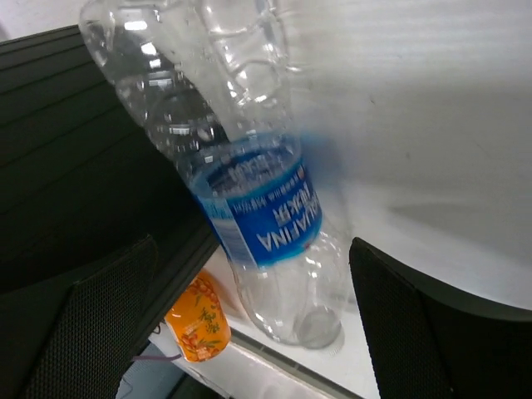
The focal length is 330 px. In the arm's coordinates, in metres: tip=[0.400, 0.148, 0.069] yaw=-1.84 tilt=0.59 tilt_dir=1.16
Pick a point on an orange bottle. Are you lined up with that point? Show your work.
Orange bottle: at (196, 322)
Spot straight below the gripper: (252, 240)
Error right in the image ≈ -0.092 m
Error up in the image ≈ -0.224 m
Image right, in the arm's axes = (cos(yaw), sin(yaw)) = (cos(-1.84), sin(-1.84)) = (-0.266, -0.964)
Image up, in the arm's axes = (-sin(yaw), cos(yaw)) = (0.964, -0.266)
Move = error right × image right + error up × image up = -0.092 × (-0.266, -0.964) + (-0.224) × (0.964, -0.266) = (-0.191, 0.148) m
Goal = tip + move = (0.400, 0.148) + (-0.191, 0.148) = (0.209, 0.296) m
Distance to move = √((-0.191)² + 0.148²) = 0.242 m
Lined up (within 0.02 m)? 0.242 ≥ 0.02, so no
